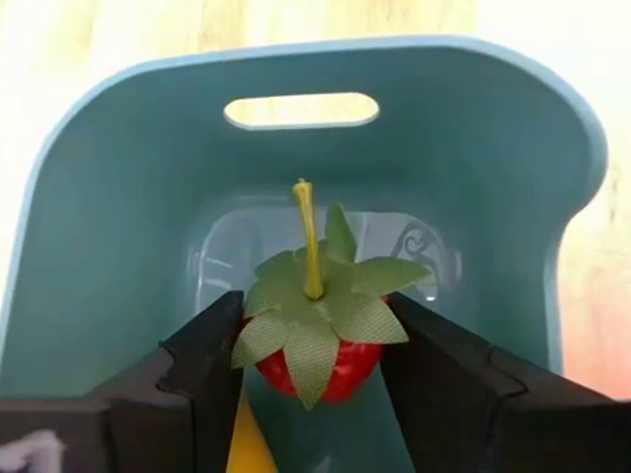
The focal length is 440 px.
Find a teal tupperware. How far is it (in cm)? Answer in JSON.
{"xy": [104, 178], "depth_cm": 10.3}
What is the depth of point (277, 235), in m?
0.14
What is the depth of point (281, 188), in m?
0.14
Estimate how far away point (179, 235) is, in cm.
13.6
